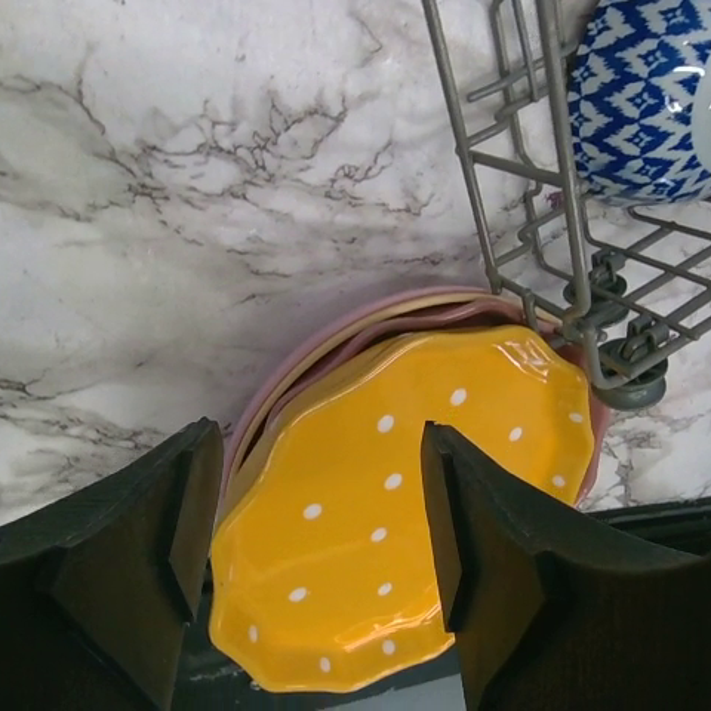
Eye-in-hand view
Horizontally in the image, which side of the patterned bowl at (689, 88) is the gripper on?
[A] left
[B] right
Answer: [A]
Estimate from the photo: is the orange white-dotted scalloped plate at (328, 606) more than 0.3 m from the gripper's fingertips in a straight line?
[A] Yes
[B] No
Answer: [B]
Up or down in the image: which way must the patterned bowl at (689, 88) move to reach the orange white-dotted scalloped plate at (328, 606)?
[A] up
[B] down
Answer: [B]
